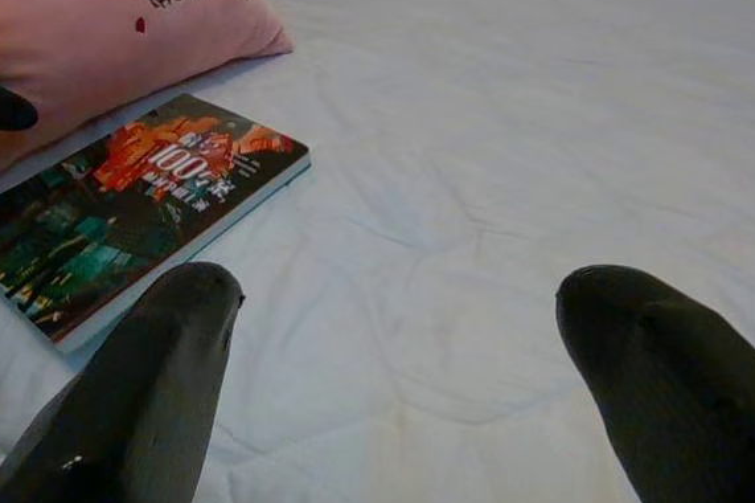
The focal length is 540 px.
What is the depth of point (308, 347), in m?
0.288
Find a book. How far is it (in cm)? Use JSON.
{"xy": [73, 244], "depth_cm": 33.0}
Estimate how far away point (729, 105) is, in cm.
46.3
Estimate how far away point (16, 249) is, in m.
0.329
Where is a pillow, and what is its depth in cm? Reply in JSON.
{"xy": [85, 19], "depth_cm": 37.3}
